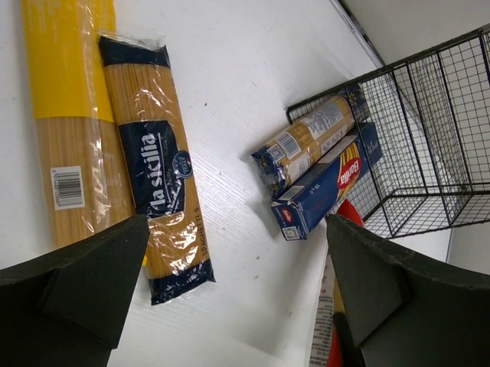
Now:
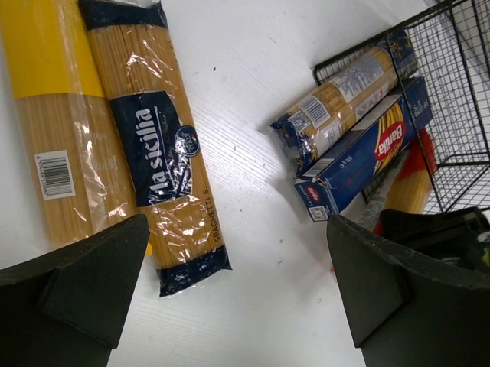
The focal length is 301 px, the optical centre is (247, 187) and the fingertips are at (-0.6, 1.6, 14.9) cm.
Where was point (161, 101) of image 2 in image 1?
[164, 128]
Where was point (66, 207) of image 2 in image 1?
[75, 217]
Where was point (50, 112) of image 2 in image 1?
[68, 132]
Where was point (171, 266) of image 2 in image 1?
[164, 276]
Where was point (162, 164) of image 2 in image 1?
[162, 183]
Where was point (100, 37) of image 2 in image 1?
[116, 72]
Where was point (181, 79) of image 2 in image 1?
[180, 111]
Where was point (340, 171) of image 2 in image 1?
[310, 196]
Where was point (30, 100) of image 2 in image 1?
[51, 120]
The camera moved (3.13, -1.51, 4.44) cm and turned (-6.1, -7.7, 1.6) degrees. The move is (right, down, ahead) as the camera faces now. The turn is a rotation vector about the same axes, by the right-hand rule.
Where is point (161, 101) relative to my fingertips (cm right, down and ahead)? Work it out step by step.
In image 1: (164, 128)
Lens distortion: small
Corrected for the turn = (164, 128) rotated by (6.1, 7.7, -1.6) degrees = (203, 98)
Parallax in x = 203 − 161 = 42 px
Pixels from centre = 203 − 247 = -44 px
Depth = (focal length × move right − pixels from centre × move ahead) ÷ parallax = (301 × 3.13 − (-44) × 4.44) ÷ 42 = (942.13 − (-195.36)) ÷ 42 = 1137.49 ÷ 42 = 27.1 cm
Right of the camera ≈ -7.7 cm
Down from the camera ≈ -7.9 cm
From the fingertips = (right, down, depth) − fingertips = (-7.7, -7.9, 27.1) − (-0.6, 1.6, 14.9) = (-7.1, -9.5, 12.2) cm
Would the fingertips close on that exact spot? no
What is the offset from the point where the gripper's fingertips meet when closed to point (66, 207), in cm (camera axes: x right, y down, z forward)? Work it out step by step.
In image 1: (75, 217)
Lens distortion: small
Corrected for the turn = (75, 217) rotated by (6.1, 7.7, -1.6) degrees = (126, 188)
Parallax in x = 126 − 66 = 60 px
Pixels from centre = 126 − 247 = -121 px
Depth = (focal length × move right − pixels from centre × move ahead) ÷ parallax = (301 × 3.13 − (-121) × 4.44) ÷ 60 = (942.13 − (-537.24)) ÷ 60 = 1479.37 ÷ 60 = 24.7 cm
Right of the camera ≈ -15.0 cm
Down from the camera ≈ 1.6 cm
From the fingertips = (right, down, depth) − fingertips = (-15.0, 1.6, 24.7) − (-0.6, 1.6, 14.9) = (-14.4, 0.0, 9.8) cm
Would the fingertips close on that exact spot? no
